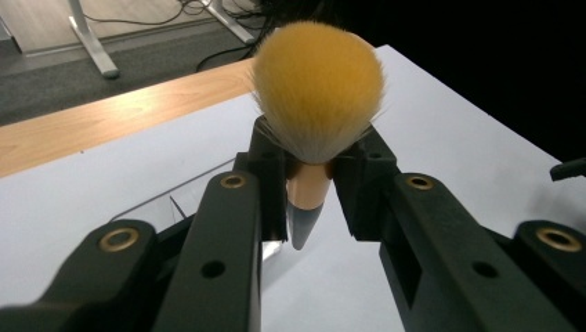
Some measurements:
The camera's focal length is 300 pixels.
Based on this photo, what's the distance between the surface at (116, 309) and the makeup brush located at (317, 97)? I need it in centimetres.
=> 6.0 centimetres.
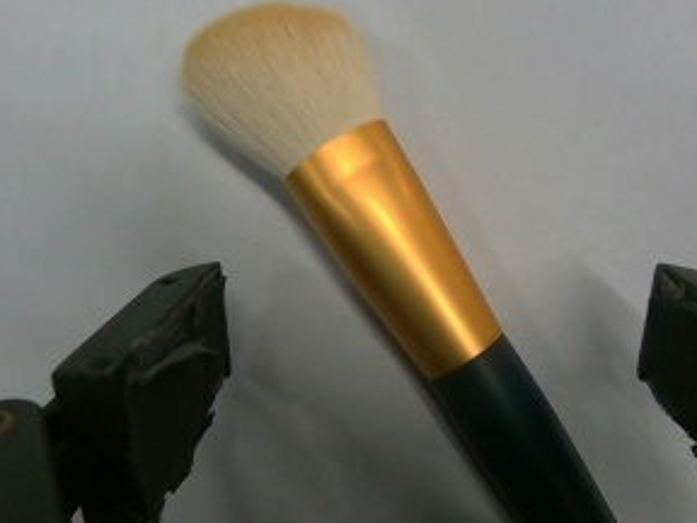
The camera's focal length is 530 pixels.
Based on this photo, what's the distance between the makeup brush located at (405, 269) and the surface at (107, 35)? I need it in centimetres.
=> 8.3 centimetres.
